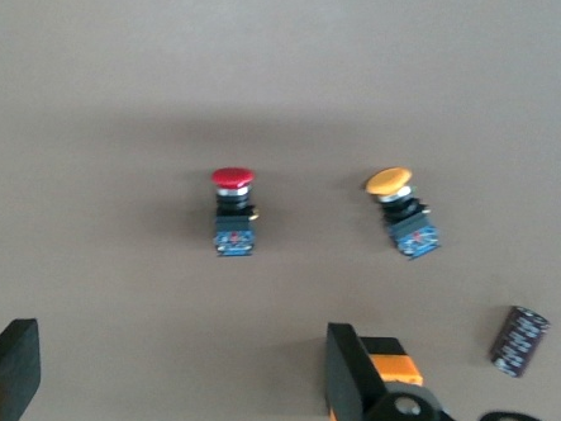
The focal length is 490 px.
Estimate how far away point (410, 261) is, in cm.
47.6
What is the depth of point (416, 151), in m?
0.454
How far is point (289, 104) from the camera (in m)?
0.451
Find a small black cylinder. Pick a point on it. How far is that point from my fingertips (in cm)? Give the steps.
Where the fingertips would meet: pixel (187, 335), depth ≈ 16.4 cm
Small black cylinder: pixel (521, 339), depth ≈ 46.4 cm
Forward = object depth - fingertip depth = 46.4 - 16.4 = 30.0 cm
Right of the fingertips ≈ 29.9 cm
Down from the fingertips ≈ 11.5 cm
Total distance = sqrt(forward^2 + right^2 + down^2) = sqrt(30.0^2 + 29.9^2 + 11.5^2) = 43.9 cm
